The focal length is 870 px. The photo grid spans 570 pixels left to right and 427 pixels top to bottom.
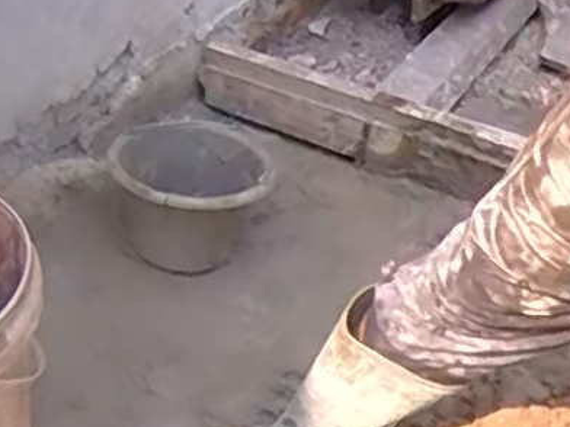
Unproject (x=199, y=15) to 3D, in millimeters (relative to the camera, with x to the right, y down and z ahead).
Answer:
(-159, -371, 1615)

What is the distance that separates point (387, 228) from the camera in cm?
150.2

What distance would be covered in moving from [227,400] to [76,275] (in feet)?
1.02

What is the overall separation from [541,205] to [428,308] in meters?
0.16

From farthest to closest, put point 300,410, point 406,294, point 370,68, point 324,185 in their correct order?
point 370,68, point 324,185, point 300,410, point 406,294

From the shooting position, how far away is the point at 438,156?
59.23 inches

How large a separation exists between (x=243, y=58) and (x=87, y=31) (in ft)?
1.03

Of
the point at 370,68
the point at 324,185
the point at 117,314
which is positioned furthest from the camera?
the point at 370,68

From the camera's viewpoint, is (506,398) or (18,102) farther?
(18,102)

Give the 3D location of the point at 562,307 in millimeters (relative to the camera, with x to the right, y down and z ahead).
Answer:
(211, 72, 700)

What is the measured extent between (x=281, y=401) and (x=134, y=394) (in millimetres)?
194

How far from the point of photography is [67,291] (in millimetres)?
1256

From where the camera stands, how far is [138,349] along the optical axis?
1.21 metres

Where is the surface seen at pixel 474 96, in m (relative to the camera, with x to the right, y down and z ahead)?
(0.380, -0.237, 1.811)

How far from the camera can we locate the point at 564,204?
657mm

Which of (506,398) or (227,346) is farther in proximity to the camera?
(227,346)

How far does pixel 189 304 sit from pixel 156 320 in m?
0.07

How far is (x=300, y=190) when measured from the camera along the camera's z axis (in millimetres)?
1529

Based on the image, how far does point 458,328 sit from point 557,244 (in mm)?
138

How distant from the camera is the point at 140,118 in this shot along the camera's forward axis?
5.160ft

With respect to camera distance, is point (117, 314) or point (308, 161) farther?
point (308, 161)

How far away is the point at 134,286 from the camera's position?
1313 millimetres

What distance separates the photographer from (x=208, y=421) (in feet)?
3.69
